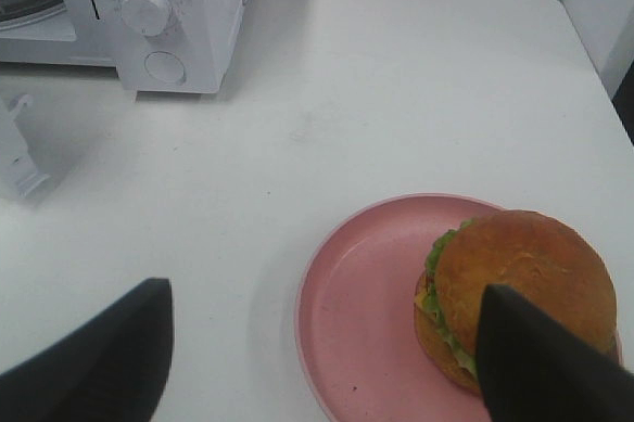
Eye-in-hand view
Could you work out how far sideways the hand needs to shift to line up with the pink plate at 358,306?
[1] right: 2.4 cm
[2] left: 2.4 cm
[1]

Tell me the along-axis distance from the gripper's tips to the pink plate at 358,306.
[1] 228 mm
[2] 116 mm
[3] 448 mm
[1]

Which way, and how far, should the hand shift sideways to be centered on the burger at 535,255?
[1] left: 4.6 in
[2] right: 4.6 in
[2]

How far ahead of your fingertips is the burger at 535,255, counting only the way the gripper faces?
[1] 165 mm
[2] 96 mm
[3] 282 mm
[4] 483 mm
[1]

